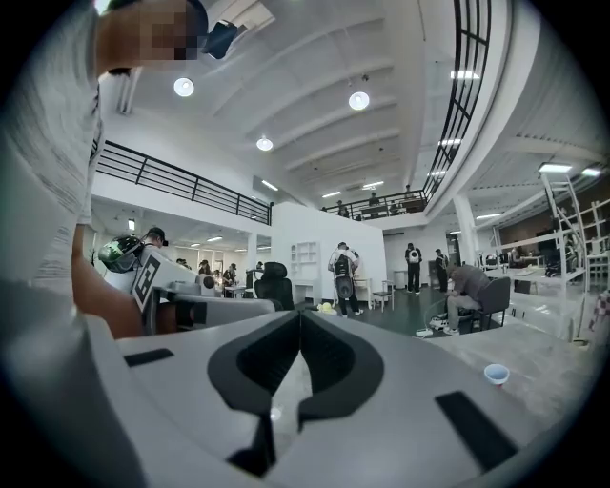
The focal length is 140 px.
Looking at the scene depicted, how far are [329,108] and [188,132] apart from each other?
15.710ft

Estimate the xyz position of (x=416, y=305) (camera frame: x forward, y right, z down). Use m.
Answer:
(2.824, 2.821, 1.644)

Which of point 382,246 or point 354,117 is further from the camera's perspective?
point 354,117

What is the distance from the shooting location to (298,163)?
653.9 cm

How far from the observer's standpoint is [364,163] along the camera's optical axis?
6.422 meters

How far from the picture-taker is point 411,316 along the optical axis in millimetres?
2266

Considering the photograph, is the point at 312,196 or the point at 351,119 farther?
the point at 312,196

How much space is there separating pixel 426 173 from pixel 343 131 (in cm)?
565.3

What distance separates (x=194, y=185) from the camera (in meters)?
3.354

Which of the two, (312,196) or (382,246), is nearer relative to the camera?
(382,246)

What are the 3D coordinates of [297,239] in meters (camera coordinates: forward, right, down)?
(4.950, -0.189, 0.013)

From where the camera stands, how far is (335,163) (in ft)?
21.807

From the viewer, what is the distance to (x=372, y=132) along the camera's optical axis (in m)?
4.801

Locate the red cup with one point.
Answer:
(495, 374)

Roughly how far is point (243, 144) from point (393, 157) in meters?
6.963

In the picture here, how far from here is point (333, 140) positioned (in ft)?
17.740

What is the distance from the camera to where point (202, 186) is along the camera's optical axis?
345.3cm

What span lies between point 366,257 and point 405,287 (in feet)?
9.442
